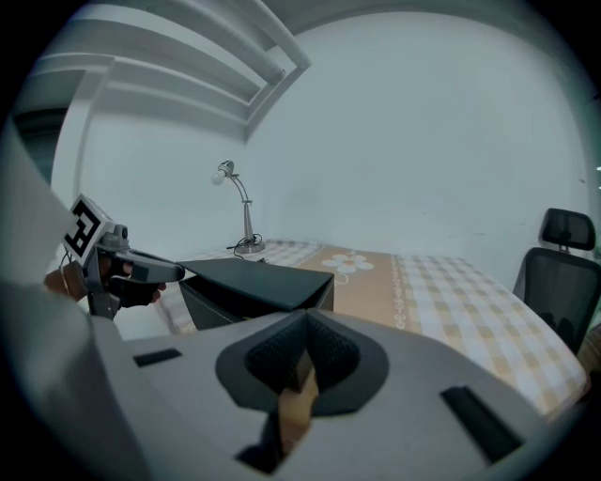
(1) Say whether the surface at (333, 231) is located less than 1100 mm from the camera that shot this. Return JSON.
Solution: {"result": true}
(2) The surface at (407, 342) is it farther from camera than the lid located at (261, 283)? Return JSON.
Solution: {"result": false}
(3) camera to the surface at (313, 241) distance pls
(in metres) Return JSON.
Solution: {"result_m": 0.738}
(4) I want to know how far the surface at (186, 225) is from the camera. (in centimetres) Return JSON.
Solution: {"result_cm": 61.1}
